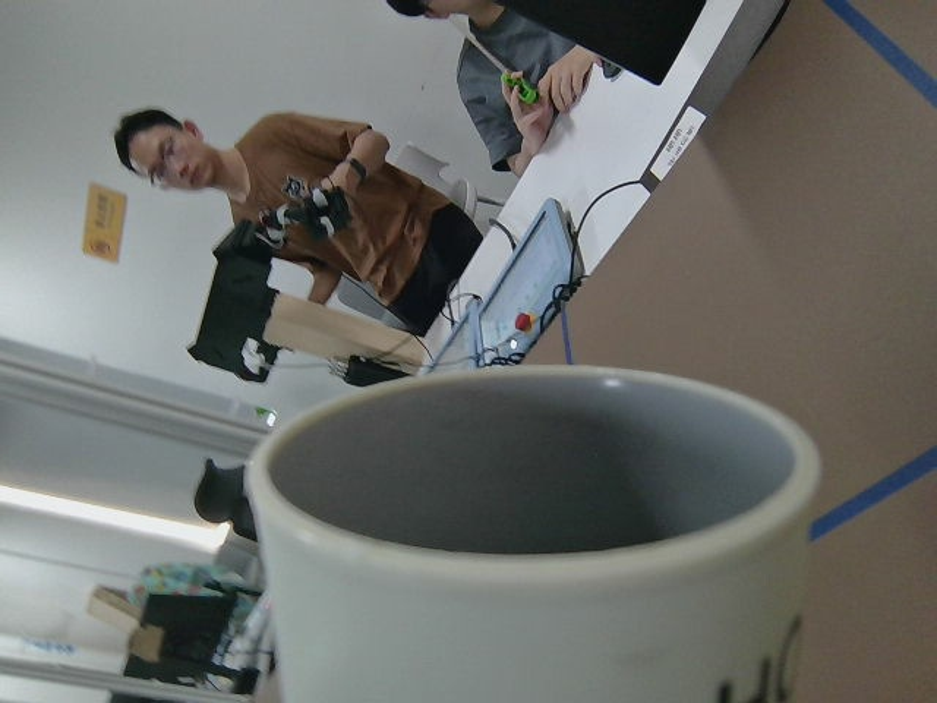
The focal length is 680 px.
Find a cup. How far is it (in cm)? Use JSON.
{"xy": [521, 533], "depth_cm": 14.8}
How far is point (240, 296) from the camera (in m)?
1.584
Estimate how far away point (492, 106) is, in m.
1.565
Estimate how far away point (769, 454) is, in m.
0.110
